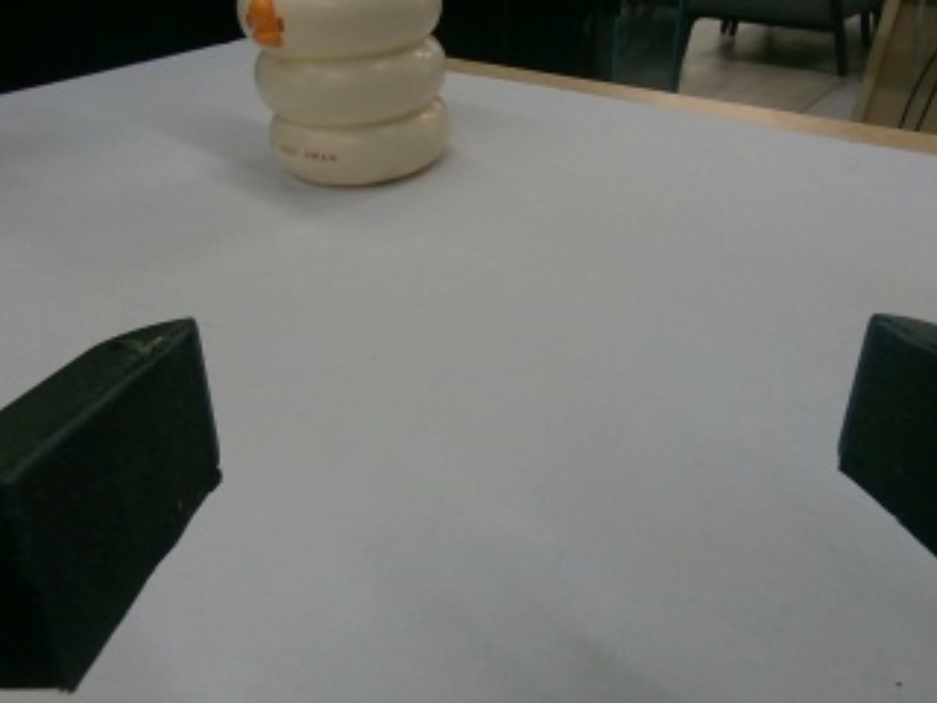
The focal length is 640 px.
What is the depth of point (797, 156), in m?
0.355
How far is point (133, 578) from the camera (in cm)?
7.1
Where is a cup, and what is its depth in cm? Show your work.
Location: (346, 89)
Edges: (262, 93), (440, 93)
Size in the image = 440 - 262 = 178 px
Real size: about 9.1 cm
Depth = focal length * real size / size in the image = 640 * 9.1 / 178 = 32.7 cm
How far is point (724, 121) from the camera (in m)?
0.408
